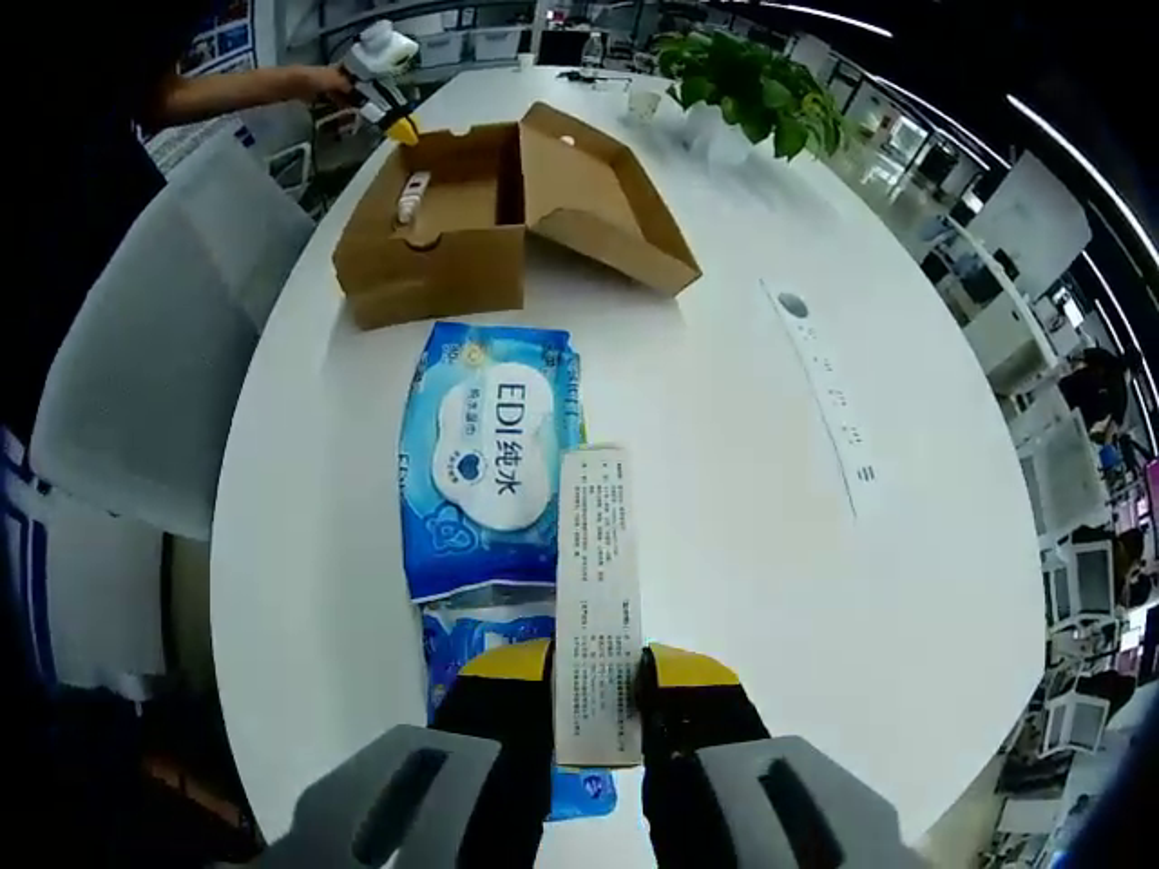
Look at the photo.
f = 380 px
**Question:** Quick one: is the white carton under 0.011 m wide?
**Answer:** No.

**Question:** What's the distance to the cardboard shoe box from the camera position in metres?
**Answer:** Roughly 0.295 m.

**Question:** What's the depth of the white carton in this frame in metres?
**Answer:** Roughly 0.115 m.

